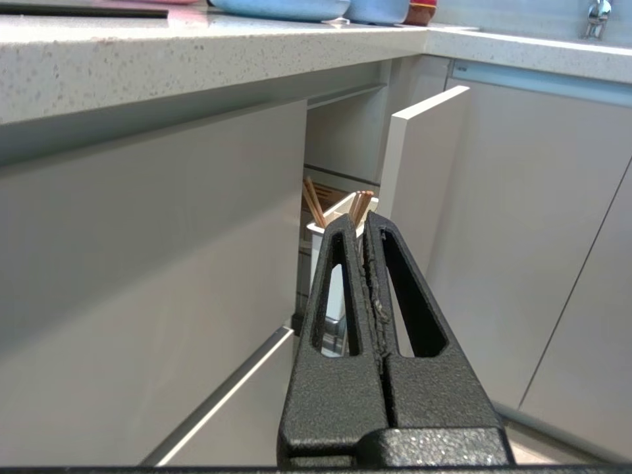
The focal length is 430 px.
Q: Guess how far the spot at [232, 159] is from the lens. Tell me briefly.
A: 43.5 cm, roughly.
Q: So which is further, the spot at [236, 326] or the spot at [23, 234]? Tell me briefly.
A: Probably the spot at [236, 326].
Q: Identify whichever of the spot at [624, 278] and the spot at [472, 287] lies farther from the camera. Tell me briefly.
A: I think the spot at [472, 287].
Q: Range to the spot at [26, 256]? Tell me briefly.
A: Roughly 28.9 cm.
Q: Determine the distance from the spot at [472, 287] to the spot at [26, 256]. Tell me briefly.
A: Around 80.7 cm.
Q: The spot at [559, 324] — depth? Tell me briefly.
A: The depth is 83.2 cm.
